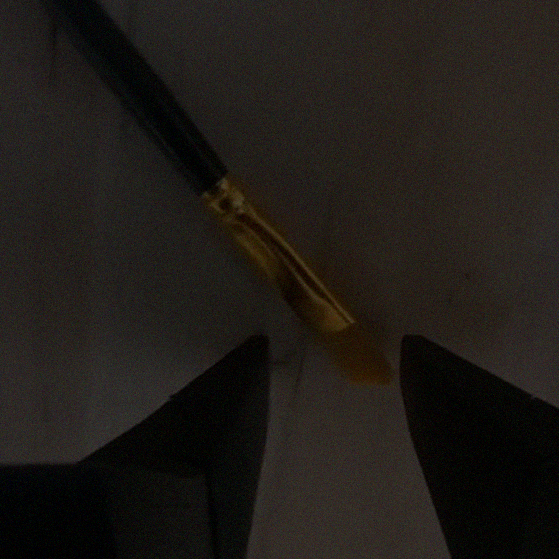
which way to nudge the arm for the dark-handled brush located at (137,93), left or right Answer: Left
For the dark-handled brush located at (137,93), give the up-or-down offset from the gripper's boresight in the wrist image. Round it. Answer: Up 5 cm
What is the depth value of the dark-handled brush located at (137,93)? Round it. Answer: 8 cm
